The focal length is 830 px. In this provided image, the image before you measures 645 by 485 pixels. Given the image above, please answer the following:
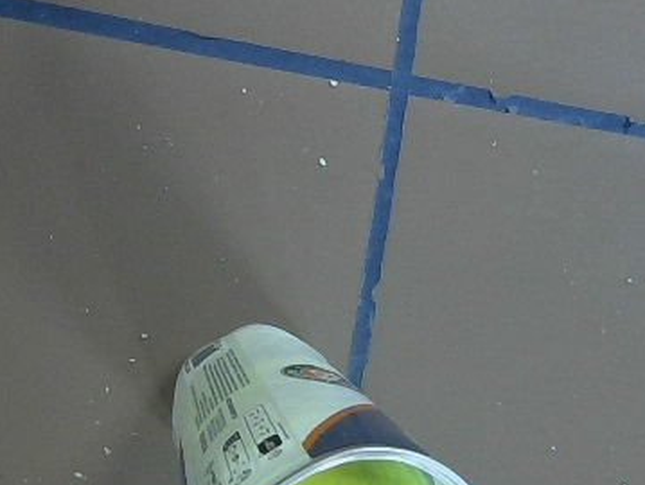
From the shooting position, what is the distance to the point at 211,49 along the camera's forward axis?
38.7 cm

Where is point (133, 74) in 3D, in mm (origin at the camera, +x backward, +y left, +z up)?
(-381, 85, 76)

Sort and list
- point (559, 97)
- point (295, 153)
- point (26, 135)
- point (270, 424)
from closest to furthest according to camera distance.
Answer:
1. point (270, 424)
2. point (26, 135)
3. point (295, 153)
4. point (559, 97)

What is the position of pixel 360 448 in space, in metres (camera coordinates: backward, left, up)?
(-0.234, -0.011, -0.058)

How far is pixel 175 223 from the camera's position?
38.9cm

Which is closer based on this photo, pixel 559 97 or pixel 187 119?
pixel 187 119

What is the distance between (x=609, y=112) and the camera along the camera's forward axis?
0.432m

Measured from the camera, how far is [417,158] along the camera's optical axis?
1.353 feet

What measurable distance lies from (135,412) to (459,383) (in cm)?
16.1

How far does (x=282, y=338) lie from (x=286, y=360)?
40 mm

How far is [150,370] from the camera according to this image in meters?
0.392

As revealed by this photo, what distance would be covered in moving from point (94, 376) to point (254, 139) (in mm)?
133

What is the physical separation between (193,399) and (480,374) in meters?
0.171

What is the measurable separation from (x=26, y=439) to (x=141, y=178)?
13.0cm

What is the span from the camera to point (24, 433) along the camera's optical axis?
1.255 feet

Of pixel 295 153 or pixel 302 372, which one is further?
pixel 295 153

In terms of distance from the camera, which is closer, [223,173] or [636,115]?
[223,173]

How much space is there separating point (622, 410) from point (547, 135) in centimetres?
15.5

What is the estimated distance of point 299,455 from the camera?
0.235m

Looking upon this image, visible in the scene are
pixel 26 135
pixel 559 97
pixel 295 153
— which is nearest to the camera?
pixel 26 135

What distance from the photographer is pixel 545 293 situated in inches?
17.04

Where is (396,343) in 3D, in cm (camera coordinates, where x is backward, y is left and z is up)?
(-41.7, -3.7, -5.1)

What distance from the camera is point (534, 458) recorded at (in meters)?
0.439
